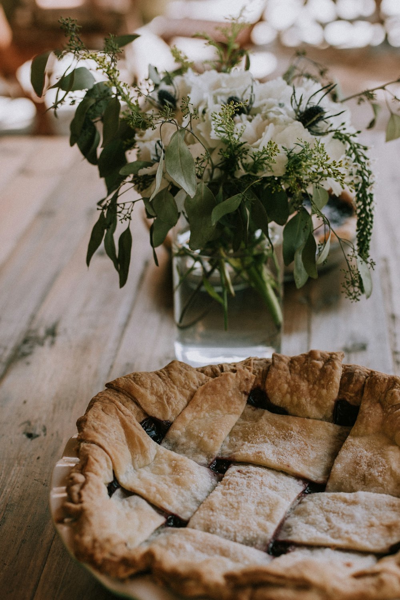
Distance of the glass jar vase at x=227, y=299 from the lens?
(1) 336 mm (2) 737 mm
(2)

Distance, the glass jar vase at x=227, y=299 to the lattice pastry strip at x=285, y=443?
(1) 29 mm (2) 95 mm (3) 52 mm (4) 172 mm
(4)

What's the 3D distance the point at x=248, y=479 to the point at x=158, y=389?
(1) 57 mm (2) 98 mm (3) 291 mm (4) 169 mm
(2)

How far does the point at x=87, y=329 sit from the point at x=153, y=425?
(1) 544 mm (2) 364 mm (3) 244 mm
(3)

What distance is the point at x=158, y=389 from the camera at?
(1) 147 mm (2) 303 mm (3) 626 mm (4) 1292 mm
(3)

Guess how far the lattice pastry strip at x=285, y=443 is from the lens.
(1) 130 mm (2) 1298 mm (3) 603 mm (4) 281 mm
(3)

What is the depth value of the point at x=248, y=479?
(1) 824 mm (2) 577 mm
(2)

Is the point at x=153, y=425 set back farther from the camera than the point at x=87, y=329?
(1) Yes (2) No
(2)

